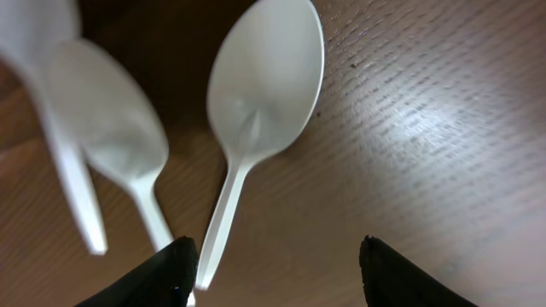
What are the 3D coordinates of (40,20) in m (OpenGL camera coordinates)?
(-0.081, 0.047, -0.096)

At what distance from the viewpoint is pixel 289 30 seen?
0.297ft

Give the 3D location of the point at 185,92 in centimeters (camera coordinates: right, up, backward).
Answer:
(-3.5, 2.4, -10.8)

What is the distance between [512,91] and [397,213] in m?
0.070

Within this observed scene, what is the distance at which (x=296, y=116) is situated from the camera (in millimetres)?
108

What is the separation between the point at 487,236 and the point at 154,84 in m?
0.179

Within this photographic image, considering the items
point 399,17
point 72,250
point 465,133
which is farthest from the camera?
point 72,250

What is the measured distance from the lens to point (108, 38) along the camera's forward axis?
98mm

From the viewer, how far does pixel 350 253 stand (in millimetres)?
154

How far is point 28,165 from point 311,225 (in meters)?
0.138

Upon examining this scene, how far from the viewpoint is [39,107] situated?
0.369 feet

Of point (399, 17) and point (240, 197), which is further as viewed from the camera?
point (240, 197)

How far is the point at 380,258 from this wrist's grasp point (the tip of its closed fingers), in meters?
0.035

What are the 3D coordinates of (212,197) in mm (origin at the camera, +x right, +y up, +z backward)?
(-30, -21, -135)

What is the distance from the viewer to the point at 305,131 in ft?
0.380

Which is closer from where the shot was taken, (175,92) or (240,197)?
(175,92)

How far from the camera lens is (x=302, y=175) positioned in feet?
0.418

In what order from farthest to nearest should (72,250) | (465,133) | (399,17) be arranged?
(72,250) > (465,133) > (399,17)

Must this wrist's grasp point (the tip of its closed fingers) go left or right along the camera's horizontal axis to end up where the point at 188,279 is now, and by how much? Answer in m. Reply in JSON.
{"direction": "left", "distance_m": 0.027}

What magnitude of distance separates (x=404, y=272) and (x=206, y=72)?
90 mm

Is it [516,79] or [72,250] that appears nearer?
[516,79]

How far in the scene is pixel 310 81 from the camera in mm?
100

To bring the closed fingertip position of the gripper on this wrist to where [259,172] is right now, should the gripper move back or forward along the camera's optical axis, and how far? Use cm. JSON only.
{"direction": "forward", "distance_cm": 3.2}

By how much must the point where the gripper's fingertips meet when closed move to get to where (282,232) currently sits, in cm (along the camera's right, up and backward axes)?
(0.5, -0.8, -5.1)

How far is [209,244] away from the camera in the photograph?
15.1 centimetres

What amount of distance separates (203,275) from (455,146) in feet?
0.495

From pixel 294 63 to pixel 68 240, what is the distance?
15.7cm
